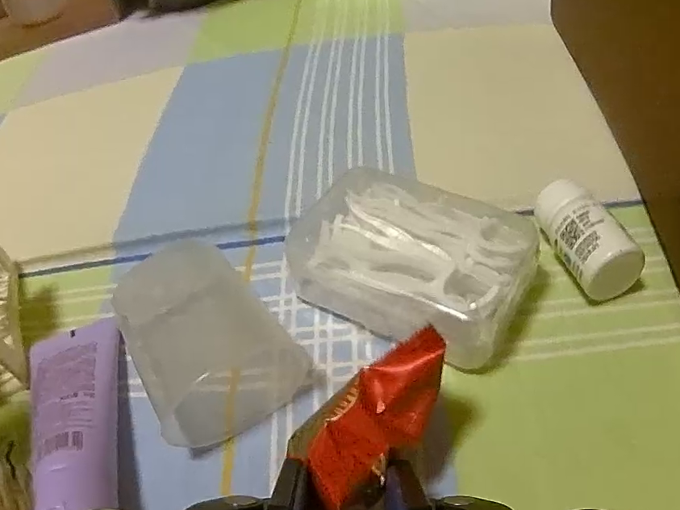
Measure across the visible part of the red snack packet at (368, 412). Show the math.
Real size: about 2.0 cm
Endpoints: (345, 388), (403, 448)
Apparent size = sqrt((403 - 345)^2 + (448 - 388)^2) = 83 px
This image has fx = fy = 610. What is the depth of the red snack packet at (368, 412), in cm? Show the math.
Distance from the camera = focal length * real size / apparent size = 610 * 2.0 / 83 = 14.7 cm
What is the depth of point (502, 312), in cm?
20.4
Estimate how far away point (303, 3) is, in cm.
39.9
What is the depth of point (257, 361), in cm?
22.3
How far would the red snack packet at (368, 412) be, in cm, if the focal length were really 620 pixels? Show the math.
Distance from the camera = focal length * real size / apparent size = 620 * 2.0 / 83 = 14.9 cm
